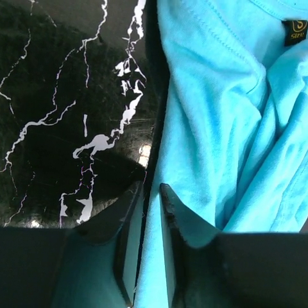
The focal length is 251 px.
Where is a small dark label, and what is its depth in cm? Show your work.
Location: (295, 31)
Opposite edges: (294, 20), (297, 43)
Apparent span = √((297 − 294)² + (43 − 20)²) = 23 px
True span ≈ 1.5 cm
Depth = focal length × true span / apparent span = 251 × 1.5 / 23 = 16.4 cm
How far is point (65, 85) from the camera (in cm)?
11.5
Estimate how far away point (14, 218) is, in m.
0.122
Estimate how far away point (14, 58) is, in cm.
10.2
